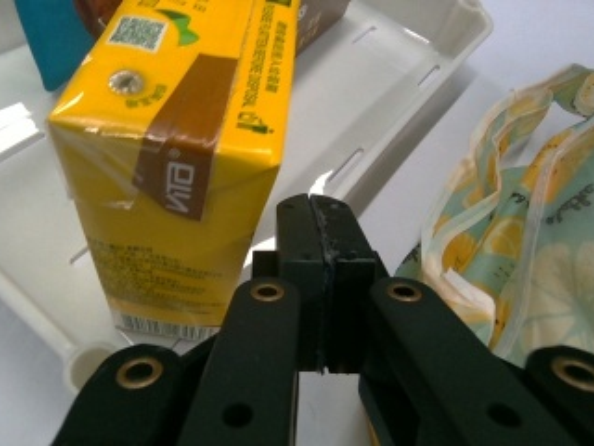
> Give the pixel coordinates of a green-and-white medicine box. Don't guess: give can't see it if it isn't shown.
can't see it
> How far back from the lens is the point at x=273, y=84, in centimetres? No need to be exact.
Around 8 cm.
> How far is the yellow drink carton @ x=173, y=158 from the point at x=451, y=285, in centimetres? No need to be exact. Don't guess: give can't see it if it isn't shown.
Around 9 cm.
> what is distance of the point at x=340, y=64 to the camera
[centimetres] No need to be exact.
Around 27 cm.
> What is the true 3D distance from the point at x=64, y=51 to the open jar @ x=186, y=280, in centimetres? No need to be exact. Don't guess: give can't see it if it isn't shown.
can't see it
